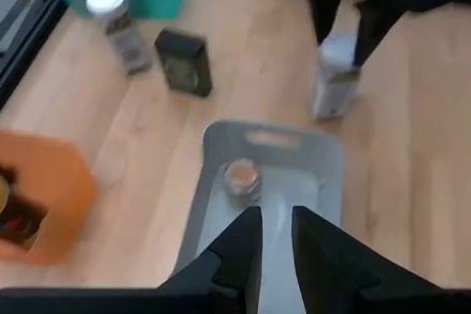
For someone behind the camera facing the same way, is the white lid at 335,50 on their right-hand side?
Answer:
yes
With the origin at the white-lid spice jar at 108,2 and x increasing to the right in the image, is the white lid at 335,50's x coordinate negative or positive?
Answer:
positive
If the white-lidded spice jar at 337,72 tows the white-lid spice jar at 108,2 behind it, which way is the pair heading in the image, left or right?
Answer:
right
